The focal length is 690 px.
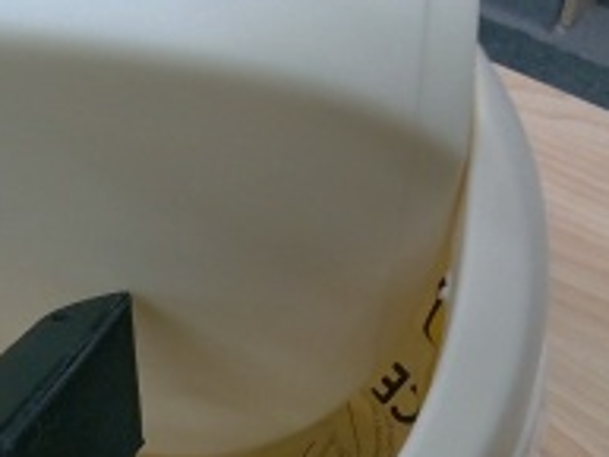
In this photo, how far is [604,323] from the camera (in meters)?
0.270

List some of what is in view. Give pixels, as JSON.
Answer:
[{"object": "domed lid", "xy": [108, 115]}]

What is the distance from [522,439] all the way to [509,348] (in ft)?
0.076

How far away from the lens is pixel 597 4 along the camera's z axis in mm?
1540

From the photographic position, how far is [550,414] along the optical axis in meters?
0.244

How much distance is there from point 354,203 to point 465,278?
0.053ft

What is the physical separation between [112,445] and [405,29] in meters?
0.060

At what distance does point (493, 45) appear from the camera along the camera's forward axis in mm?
1453

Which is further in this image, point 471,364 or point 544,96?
point 544,96

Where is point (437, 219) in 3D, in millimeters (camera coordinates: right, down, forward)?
(17, -1, 86)

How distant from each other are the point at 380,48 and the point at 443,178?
0.018 metres

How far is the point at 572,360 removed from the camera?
0.258 meters

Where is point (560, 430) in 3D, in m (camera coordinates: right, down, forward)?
(0.093, 0.073, 0.239)

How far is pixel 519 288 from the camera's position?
8.4 centimetres

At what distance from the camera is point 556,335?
0.876 feet

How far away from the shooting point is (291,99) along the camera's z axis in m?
0.072
